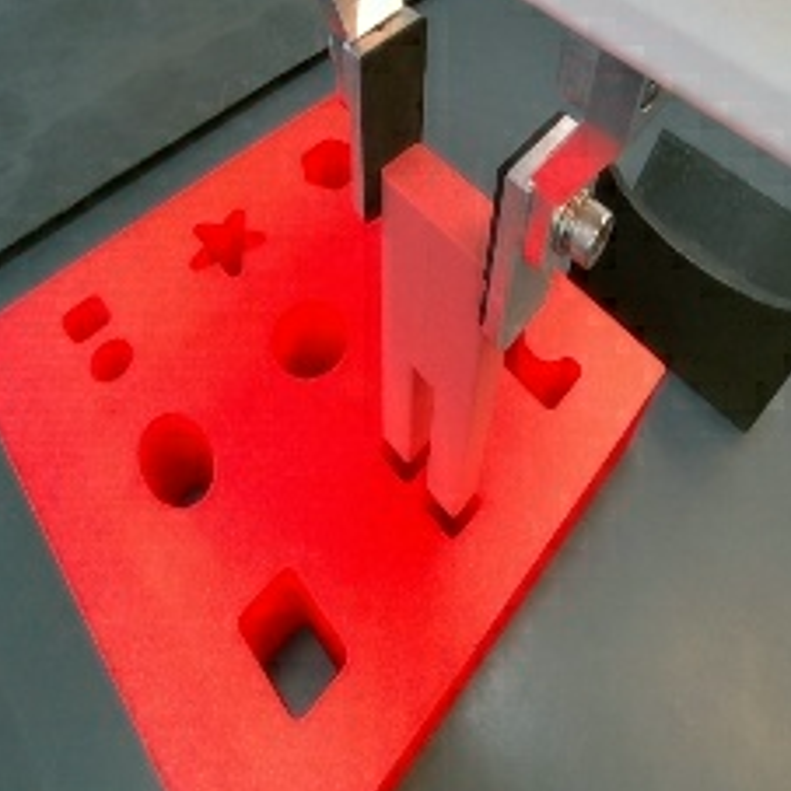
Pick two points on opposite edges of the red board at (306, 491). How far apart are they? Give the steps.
Real size ≈ 23.5 cm
Endpoints: (44, 287), (492, 635)
Size in pixels = √((492 - 44)² + (635 - 287)²) = 567 px
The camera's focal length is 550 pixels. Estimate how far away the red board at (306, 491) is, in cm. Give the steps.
Depth = focal length × real size / size in pixels = 550 × 23.5 / 567 = 22.8 cm
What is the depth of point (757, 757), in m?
0.220
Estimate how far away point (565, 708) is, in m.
0.227
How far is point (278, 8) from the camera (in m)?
0.422
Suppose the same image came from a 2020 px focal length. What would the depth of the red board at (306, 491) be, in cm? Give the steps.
Depth = focal length × real size / size in pixels = 2020 × 23.5 / 567 = 83.7 cm
